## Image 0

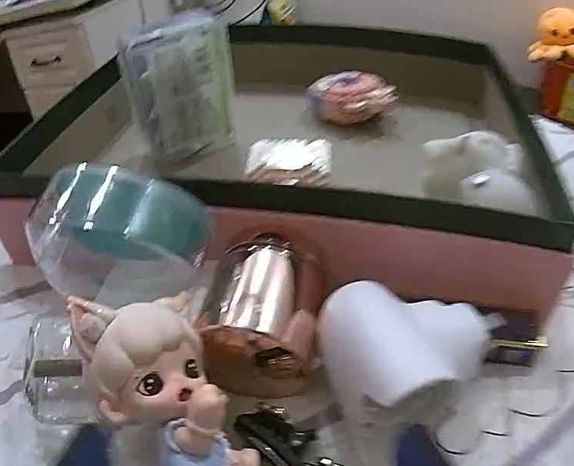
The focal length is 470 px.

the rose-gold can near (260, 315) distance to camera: 15.7 cm
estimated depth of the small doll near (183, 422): 12.5 cm
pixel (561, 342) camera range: 18.3 cm
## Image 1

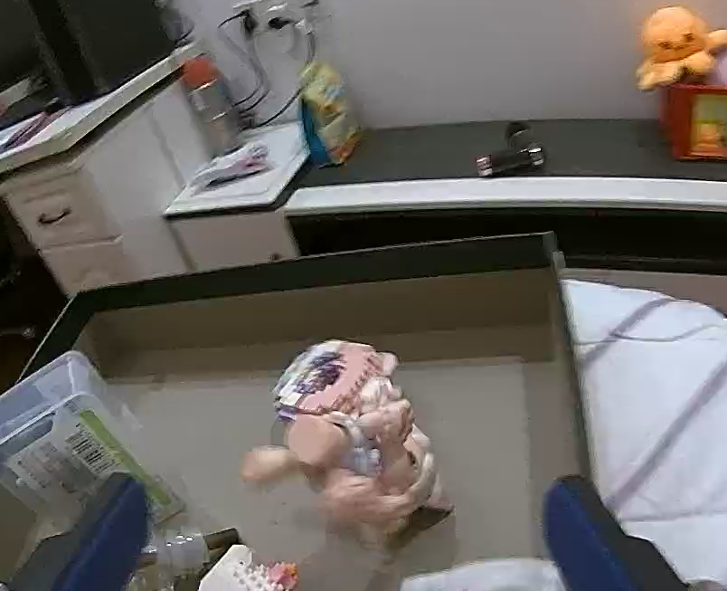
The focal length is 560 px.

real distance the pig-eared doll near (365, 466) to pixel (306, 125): 108.2 cm
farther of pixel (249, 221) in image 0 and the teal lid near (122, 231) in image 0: Pixel (249, 221) in image 0
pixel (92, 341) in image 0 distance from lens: 12.9 cm
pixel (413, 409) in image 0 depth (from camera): 13.9 cm
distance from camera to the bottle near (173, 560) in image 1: 20.0 cm
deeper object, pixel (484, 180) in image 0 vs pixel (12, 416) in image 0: Pixel (484, 180) in image 0
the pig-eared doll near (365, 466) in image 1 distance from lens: 20.4 cm
